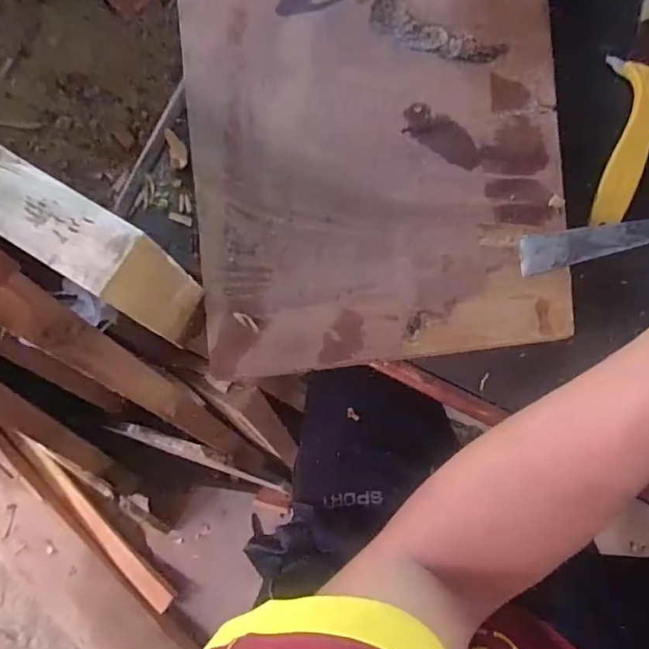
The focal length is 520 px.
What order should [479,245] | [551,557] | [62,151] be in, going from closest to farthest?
[551,557] < [479,245] < [62,151]

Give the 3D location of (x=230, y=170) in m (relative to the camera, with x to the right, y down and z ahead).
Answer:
(-0.058, -0.097, 0.343)

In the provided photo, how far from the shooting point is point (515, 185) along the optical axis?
0.995 feet

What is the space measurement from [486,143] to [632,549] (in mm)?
932

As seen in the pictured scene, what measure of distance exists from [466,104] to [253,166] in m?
0.135

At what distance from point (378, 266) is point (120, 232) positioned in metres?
0.139

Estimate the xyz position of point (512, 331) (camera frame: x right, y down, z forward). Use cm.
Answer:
(10.9, 0.4, 29.3)

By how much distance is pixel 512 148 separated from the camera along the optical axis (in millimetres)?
305

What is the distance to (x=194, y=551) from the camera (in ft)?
3.365

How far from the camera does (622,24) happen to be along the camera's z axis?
1.045 feet

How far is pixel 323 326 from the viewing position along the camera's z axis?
0.316 meters

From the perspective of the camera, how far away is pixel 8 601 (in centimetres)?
110.4

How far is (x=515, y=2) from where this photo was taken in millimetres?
313

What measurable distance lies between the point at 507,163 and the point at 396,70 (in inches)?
3.56

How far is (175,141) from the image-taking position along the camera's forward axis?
382 mm

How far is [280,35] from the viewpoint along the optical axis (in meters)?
0.346

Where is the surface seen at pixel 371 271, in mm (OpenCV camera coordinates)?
(29, -32, 315)

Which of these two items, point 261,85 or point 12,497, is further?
point 12,497

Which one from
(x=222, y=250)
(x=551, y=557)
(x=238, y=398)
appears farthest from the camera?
(x=238, y=398)

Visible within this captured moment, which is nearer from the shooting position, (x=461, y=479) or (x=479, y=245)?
(x=461, y=479)

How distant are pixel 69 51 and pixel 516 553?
4.746 feet

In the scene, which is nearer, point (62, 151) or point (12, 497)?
point (12, 497)

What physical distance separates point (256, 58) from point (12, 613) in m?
1.222
